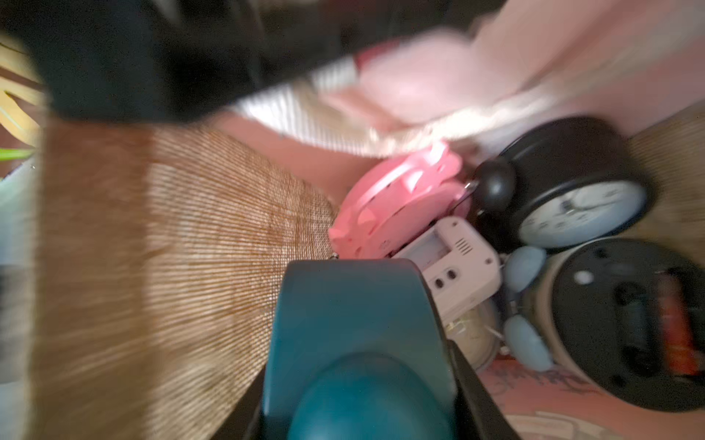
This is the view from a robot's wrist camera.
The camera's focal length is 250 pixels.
Question: position of the pale dial wrt camera, x forward, y left, z up, units cm?
Answer: (15.3, -14.7, 0.2)

